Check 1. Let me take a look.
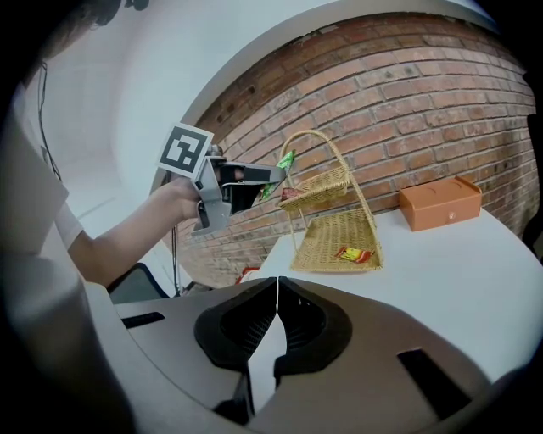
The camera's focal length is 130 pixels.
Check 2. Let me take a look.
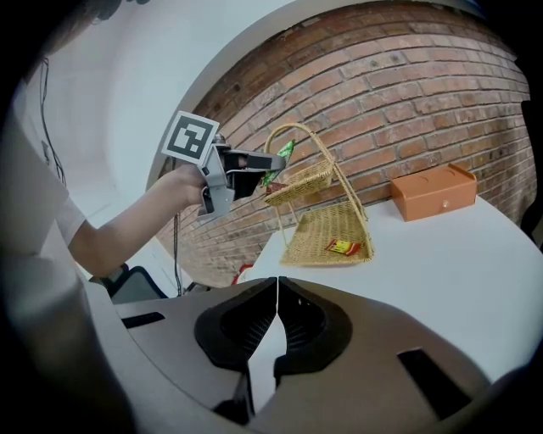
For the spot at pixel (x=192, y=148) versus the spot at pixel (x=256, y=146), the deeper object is the spot at pixel (x=256, y=146).
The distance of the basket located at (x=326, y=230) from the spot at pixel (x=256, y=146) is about 40.3cm.
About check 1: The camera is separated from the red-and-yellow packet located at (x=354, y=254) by 28.9cm.
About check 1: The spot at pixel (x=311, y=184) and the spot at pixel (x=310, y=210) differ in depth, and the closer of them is the spot at pixel (x=311, y=184).
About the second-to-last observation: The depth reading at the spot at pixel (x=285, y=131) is 41.1cm.
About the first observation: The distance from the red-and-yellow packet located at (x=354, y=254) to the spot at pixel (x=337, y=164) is 29.5cm.
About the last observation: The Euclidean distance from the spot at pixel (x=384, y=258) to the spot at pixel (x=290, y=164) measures 40.8cm.
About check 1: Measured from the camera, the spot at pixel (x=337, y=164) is 39.9cm away.
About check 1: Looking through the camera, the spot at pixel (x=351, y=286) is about 24.7cm away.
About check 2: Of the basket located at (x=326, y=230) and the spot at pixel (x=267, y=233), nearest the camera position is the basket located at (x=326, y=230).
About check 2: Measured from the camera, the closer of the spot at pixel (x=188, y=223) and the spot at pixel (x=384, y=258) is the spot at pixel (x=384, y=258).
